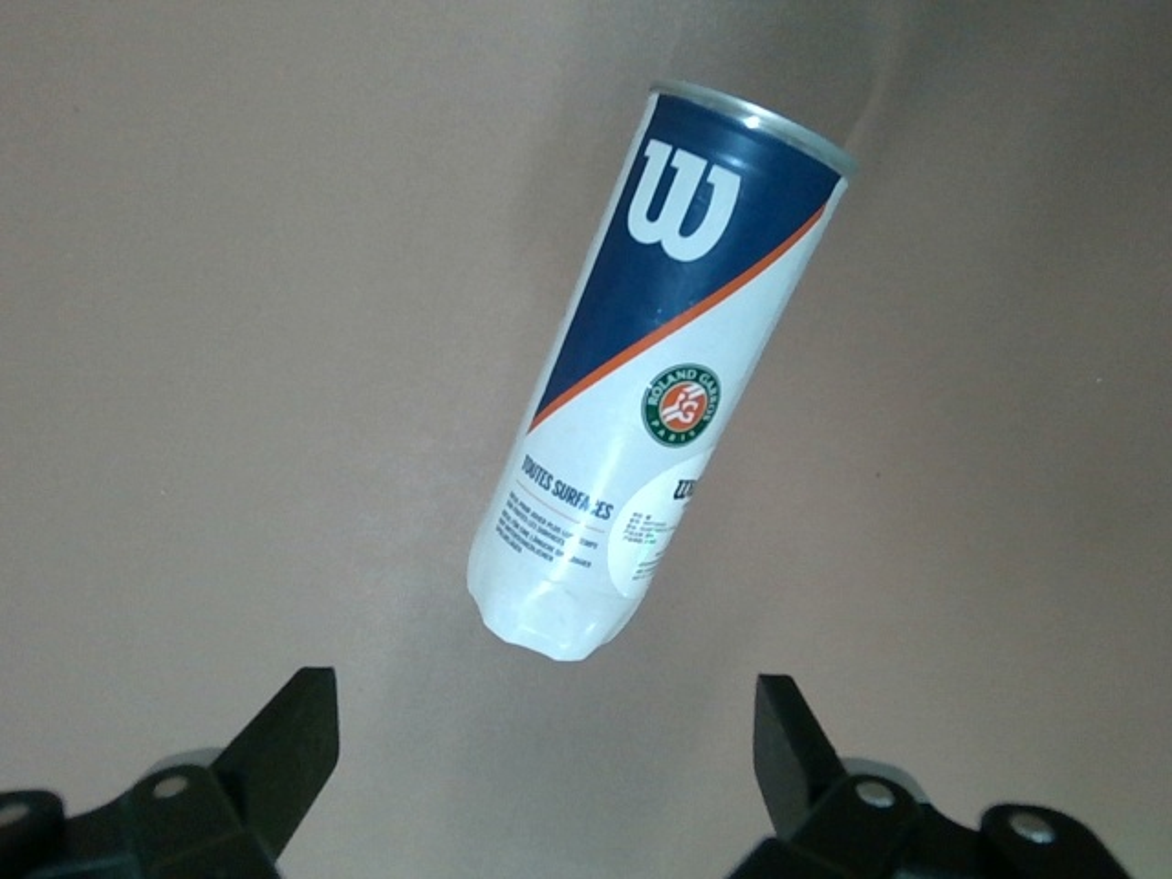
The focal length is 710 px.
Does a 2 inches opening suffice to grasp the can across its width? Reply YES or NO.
NO
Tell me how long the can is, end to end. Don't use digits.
Eight inches
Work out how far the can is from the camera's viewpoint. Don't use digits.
Eight inches
